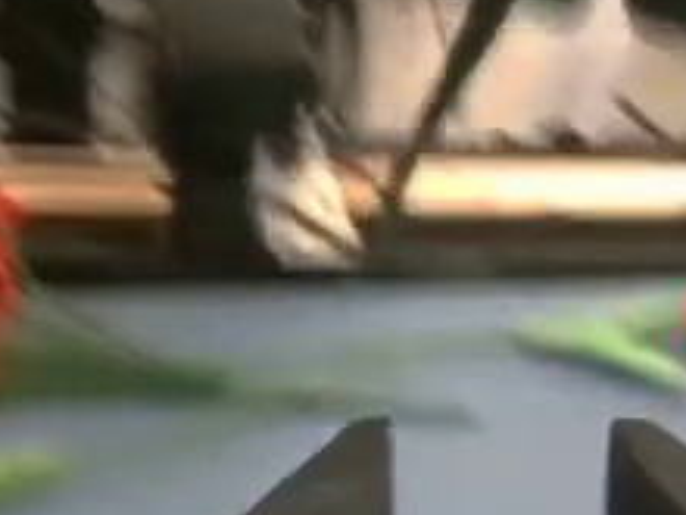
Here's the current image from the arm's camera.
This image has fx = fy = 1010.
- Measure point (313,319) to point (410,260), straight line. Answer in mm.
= 84
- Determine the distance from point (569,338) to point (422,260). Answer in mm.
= 107
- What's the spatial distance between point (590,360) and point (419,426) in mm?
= 120
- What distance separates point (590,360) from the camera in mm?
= 549
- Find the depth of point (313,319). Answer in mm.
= 563
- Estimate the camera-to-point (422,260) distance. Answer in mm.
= 616
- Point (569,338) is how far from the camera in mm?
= 555
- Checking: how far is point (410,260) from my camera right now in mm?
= 615
